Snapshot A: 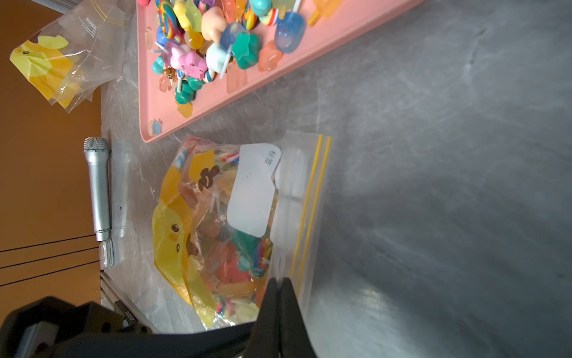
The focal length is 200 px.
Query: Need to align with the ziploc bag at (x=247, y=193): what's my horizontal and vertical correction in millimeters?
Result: left: 23, up: 17
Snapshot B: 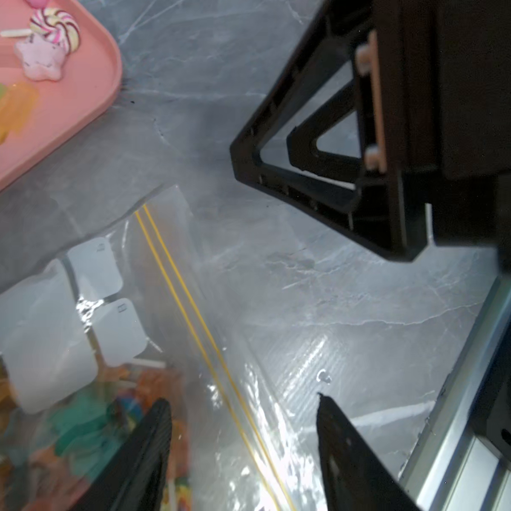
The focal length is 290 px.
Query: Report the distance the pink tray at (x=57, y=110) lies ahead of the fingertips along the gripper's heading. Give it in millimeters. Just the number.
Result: 116
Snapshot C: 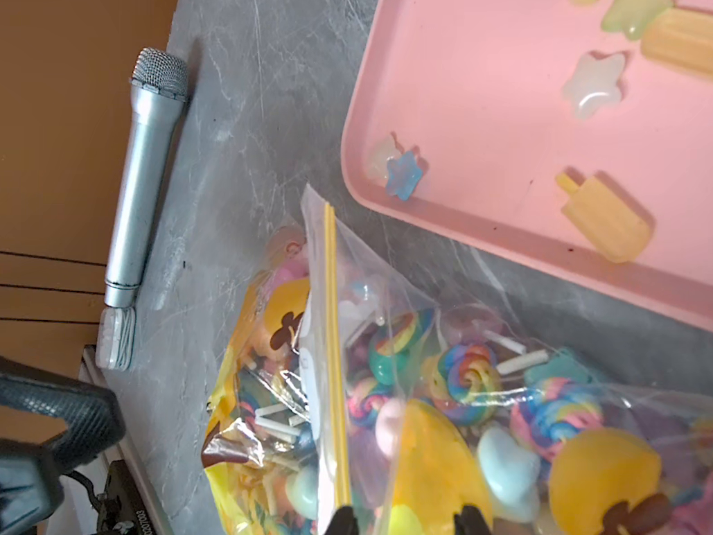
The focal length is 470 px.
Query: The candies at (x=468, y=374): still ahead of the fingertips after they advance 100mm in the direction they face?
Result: Nope.
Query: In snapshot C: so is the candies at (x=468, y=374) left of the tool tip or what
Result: Nope.
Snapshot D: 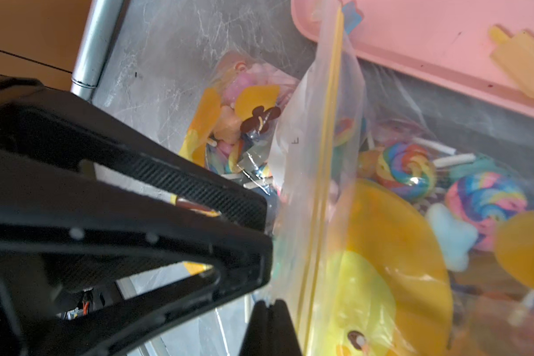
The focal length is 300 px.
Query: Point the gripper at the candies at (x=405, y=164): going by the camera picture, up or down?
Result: up
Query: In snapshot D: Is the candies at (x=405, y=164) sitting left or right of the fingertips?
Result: right
